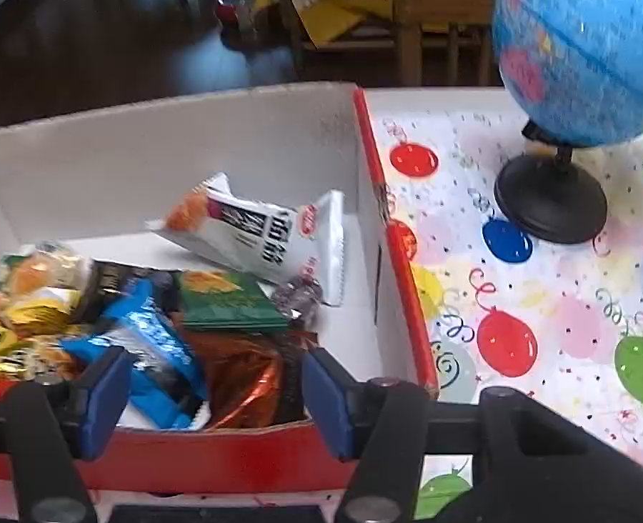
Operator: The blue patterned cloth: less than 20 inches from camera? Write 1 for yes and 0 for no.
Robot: not in this picture
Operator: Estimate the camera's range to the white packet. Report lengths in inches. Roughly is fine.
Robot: 13 inches
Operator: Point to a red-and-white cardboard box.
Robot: (157, 147)
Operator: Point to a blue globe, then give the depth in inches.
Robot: (586, 41), 10 inches
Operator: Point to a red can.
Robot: red can not visible
